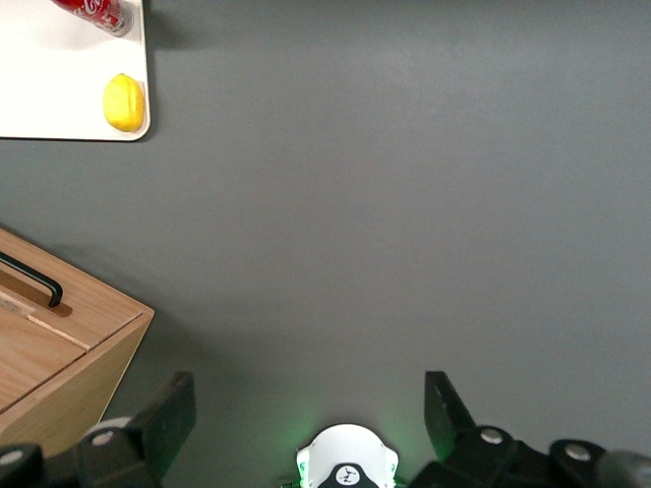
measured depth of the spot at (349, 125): 616mm
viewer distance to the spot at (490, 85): 605mm
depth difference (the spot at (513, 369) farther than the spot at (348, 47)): 103mm
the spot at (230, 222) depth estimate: 646mm
